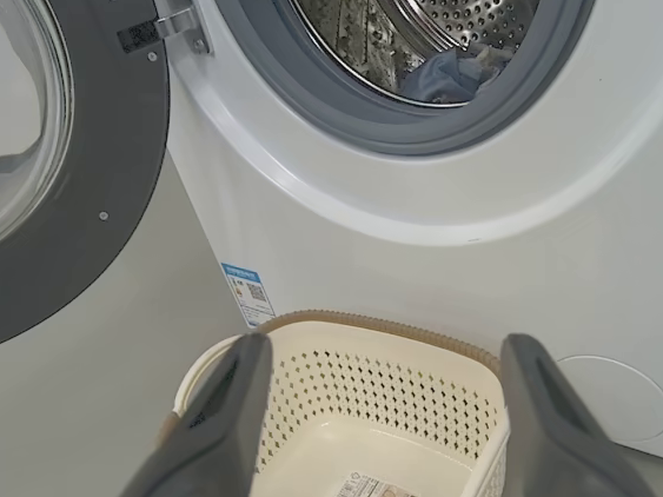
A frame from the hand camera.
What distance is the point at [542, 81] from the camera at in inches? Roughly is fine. About 15 in.
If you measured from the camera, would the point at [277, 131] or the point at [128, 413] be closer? The point at [277, 131].
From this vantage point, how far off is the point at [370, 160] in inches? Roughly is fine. About 20 in.
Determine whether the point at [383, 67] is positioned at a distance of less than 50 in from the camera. Yep.
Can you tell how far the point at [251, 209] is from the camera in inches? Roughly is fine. About 24 in.
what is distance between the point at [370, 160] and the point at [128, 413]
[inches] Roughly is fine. About 18 in.
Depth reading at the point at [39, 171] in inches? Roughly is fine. About 19 in.
